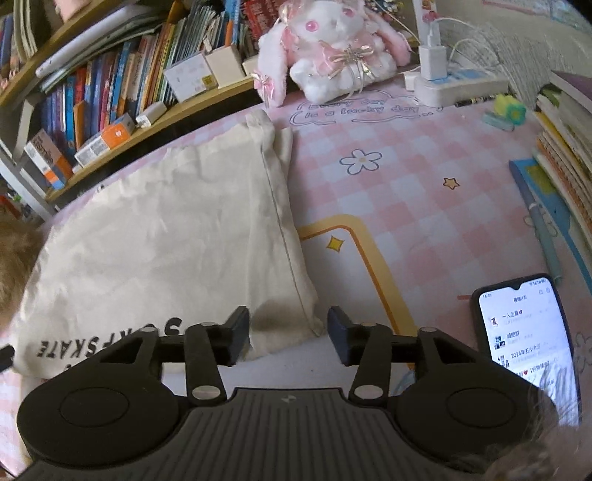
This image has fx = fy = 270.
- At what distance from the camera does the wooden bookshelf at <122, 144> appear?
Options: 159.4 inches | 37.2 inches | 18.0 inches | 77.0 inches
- 18.0 inches
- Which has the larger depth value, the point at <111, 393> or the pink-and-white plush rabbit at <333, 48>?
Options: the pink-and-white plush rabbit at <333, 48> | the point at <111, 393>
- the pink-and-white plush rabbit at <333, 48>
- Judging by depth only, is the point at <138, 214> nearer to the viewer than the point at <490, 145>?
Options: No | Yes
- No
